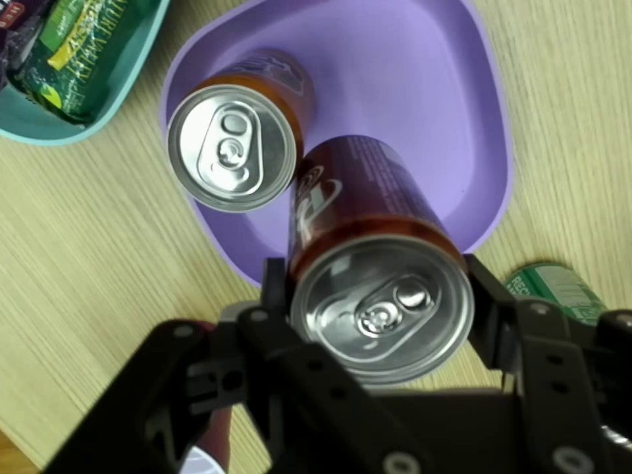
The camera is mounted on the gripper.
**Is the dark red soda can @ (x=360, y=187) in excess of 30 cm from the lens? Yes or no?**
no

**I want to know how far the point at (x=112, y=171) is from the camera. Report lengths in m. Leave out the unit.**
0.315

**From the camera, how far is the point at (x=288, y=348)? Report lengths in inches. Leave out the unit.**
4.0

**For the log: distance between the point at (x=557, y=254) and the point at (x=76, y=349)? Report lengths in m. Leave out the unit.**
0.378

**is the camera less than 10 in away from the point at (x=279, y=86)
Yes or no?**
yes

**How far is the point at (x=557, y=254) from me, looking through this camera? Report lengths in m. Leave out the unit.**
0.333

